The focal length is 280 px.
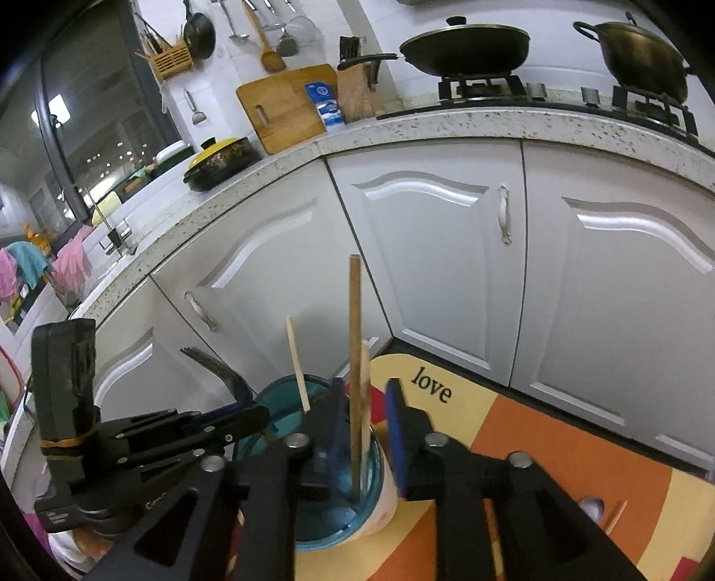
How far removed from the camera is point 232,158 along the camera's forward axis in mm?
687

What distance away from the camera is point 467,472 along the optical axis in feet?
0.208

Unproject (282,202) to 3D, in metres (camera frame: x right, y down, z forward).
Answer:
(-0.171, -0.254, 0.557)

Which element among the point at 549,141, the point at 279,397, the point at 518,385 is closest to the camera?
the point at 279,397

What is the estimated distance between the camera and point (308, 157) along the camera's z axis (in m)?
0.535

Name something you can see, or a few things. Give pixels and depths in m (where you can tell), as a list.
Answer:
- small table (559, 447): 0.205 m
- dark metal fork (219, 371)

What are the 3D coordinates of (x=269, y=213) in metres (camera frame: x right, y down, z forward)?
(-0.195, -0.224, 0.543)

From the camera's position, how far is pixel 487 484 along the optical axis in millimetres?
61

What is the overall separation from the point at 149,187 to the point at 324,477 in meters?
1.108

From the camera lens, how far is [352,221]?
2.301ft

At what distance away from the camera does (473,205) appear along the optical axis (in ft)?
1.405

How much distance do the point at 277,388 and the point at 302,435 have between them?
12.9 cm

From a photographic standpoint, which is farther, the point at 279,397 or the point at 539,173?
the point at 539,173

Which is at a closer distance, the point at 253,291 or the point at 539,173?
the point at 539,173

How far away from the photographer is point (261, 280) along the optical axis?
0.584 m

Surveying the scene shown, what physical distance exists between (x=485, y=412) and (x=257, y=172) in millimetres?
557

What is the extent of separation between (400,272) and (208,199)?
19.82 inches

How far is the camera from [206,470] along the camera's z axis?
6.0 cm
